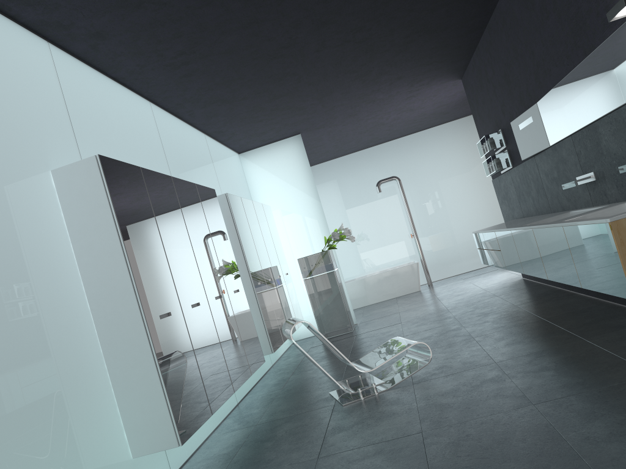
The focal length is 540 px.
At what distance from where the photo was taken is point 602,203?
17.6 feet

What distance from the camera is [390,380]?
5311 mm

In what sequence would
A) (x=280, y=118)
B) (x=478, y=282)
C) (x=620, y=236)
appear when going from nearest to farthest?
1. (x=620, y=236)
2. (x=280, y=118)
3. (x=478, y=282)

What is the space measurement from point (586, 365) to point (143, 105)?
525 centimetres

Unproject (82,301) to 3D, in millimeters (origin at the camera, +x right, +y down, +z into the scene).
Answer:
(-1674, 405, 3941)

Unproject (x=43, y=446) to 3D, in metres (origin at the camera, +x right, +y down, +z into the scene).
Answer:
(-1.56, 1.16, 3.13)

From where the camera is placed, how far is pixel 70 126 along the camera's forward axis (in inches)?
178

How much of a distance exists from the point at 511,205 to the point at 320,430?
5895 mm

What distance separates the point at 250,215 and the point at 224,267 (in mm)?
2121

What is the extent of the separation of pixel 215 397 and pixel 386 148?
10.3m

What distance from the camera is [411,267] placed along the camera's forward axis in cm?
1268

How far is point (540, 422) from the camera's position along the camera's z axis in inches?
133

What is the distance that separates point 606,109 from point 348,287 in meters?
8.68

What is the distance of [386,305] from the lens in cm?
1179

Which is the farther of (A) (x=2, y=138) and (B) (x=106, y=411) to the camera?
(B) (x=106, y=411)

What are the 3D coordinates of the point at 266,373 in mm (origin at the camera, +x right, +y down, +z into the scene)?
(-672, 1853, 7891)

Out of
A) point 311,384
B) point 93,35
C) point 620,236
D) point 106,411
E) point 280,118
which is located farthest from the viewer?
point 280,118

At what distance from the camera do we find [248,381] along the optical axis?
7.04 m

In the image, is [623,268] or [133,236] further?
[133,236]

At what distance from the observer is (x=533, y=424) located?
337cm

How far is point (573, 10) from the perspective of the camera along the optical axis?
4806 millimetres

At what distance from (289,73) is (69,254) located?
4093mm

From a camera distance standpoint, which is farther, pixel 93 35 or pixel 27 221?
pixel 93 35
